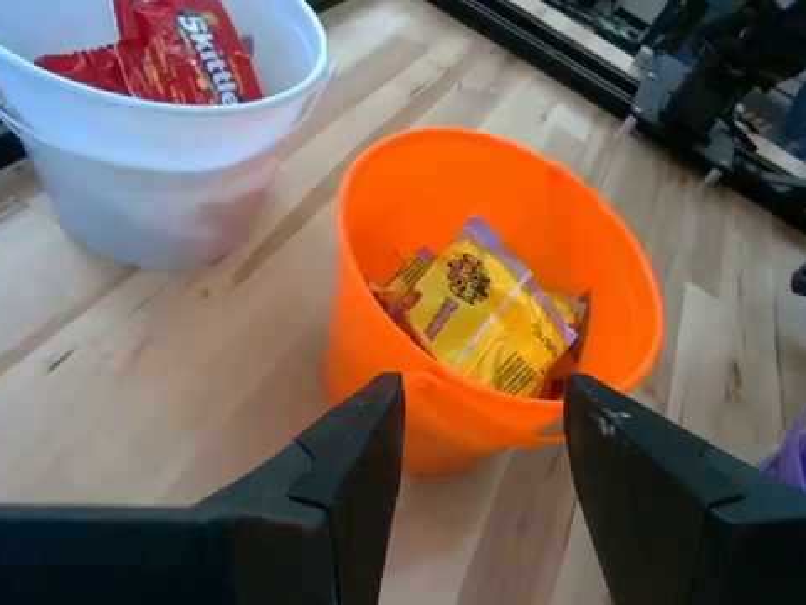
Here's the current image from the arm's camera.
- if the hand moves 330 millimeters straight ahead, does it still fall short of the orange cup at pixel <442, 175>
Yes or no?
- no
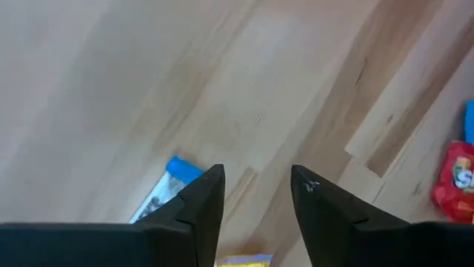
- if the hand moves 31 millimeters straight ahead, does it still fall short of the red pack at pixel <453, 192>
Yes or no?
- yes
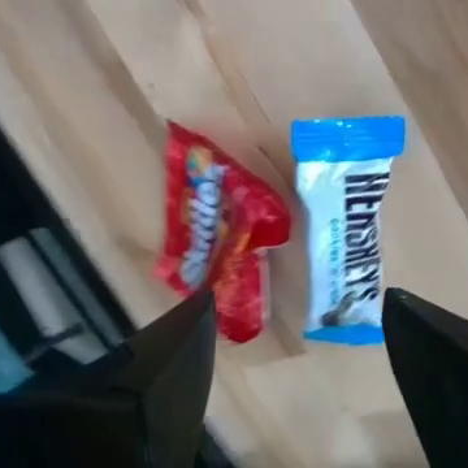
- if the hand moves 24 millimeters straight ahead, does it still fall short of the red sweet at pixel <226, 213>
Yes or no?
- yes
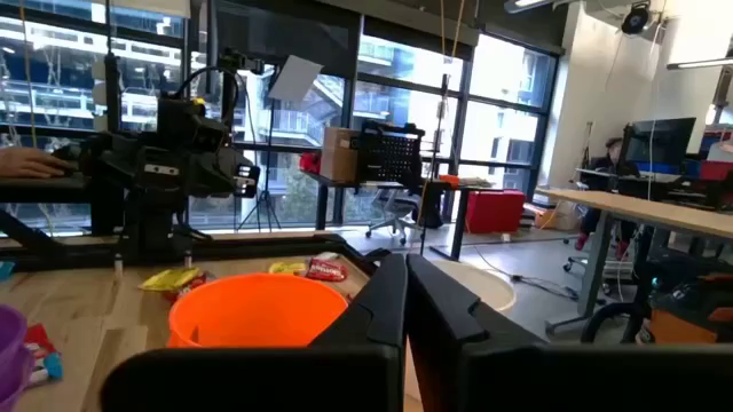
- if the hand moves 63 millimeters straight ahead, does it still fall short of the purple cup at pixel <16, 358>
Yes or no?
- yes
